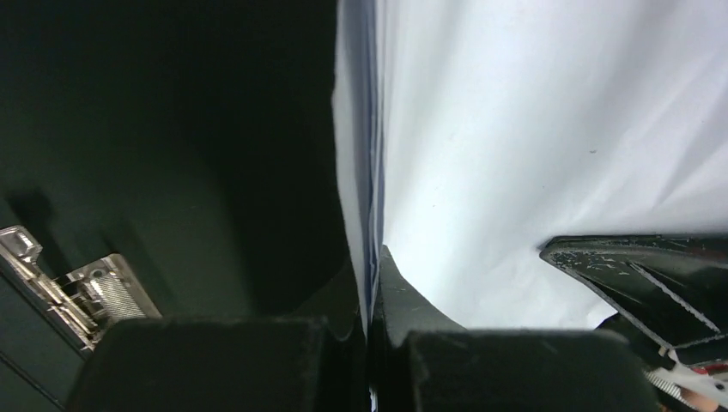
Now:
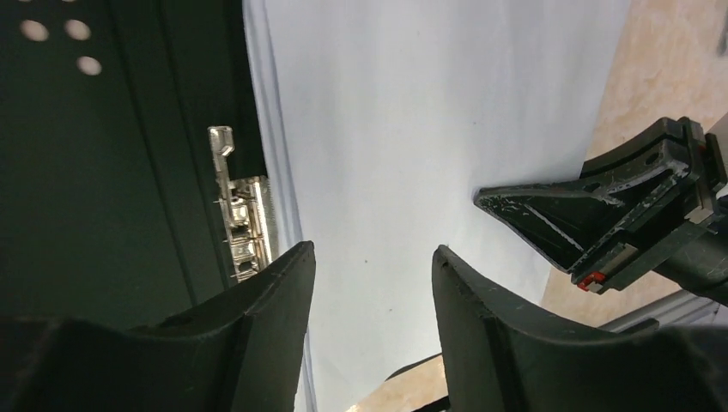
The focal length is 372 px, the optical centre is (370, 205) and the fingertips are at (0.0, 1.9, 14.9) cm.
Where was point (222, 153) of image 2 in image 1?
[27, 256]
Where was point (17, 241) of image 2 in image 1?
out of view
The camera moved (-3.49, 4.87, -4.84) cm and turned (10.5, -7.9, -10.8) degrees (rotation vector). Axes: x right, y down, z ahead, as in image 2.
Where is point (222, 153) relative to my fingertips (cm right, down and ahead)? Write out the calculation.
In image 1: (27, 256)
Lens distortion: small
Corrected for the turn = (27, 256) rotated by (-10.5, 7.9, 10.8) degrees = (96, 262)
Disparity in x = 96 - 222 = -126 px
Pixels from centre = 96 - 370 = -274 px
Depth = (focal length · move right - pixels from centre · move ahead) / disparity = (372 · (-3.49) - (-274) · (-4.84)) / (-126) = (-1298.28 - 1326.16) / (-126) = -2624.44 / (-126) = 20.8 cm
Right of the camera = (x - centre x) · depth / focal length = (222 - 370) · 20.8 / 372 = -8.3 cm
Down from the camera = (y - centre y) · depth / focal length = (153 - 205) · 20.8 / 372 = -2.9 cm
Offset = (right, down, depth) - fingertips = (-8.3, -2.9, 20.8) - (0.0, 1.9, 14.9) = (-8.3, -4.8, 5.9) cm
If I closed now, would that point be between the fingertips? no
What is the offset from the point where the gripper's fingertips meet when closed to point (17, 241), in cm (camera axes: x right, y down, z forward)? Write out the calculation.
In image 1: out of view, so can't triangulate
Estimated depth ≈ 17.8 cm
Right of the camera ≈ -17.1 cm
Down from the camera ≈ 1.7 cm
Offset = (right, down, depth) - fingertips = (-17.1, 1.7, 17.8) - (0.0, 1.9, 14.9) = (-17.1, -0.2, 2.9) cm
If I closed now, would that point be between the fingertips? no
